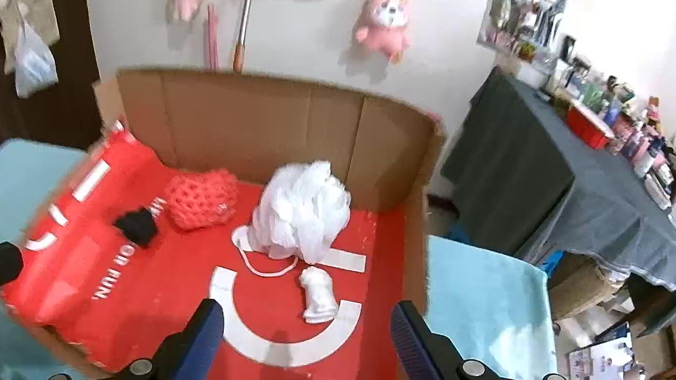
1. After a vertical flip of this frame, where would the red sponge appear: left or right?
Left.
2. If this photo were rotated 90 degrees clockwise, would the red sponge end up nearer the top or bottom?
Top.
